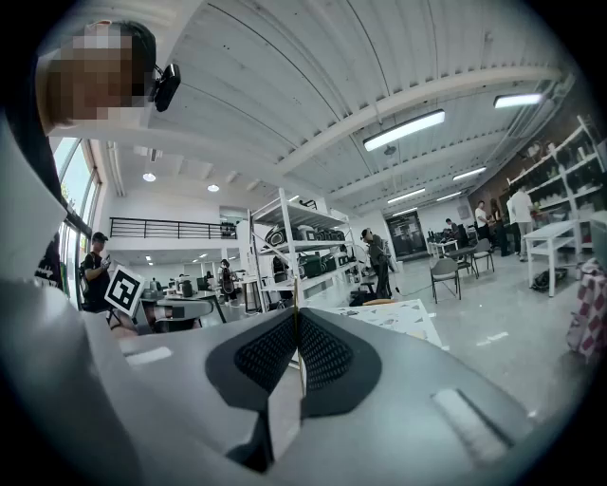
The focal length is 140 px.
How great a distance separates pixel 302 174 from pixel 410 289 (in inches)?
138.68

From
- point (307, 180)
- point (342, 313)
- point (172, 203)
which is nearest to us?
point (342, 313)

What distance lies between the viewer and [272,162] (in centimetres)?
221.8

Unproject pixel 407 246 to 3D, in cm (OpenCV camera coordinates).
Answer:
(405.5, 25.9, 481.8)

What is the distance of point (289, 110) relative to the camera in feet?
4.368

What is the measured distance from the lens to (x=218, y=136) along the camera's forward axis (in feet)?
4.700

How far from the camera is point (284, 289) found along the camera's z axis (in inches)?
52.77

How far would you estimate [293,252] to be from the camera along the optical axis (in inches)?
50.92

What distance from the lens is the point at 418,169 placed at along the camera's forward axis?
2.898 m

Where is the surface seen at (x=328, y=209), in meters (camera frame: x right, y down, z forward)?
(0.642, -0.741, 3.425)

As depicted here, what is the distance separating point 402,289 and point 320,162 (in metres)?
3.459

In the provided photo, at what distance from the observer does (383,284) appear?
5.959 feet

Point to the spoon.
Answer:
(295, 293)

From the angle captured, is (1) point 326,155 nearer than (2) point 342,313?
No

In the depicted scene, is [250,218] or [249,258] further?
[249,258]

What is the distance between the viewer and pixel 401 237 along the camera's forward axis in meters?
4.906

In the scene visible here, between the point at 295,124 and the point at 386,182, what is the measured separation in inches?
123.21

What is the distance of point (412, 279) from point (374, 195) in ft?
9.398
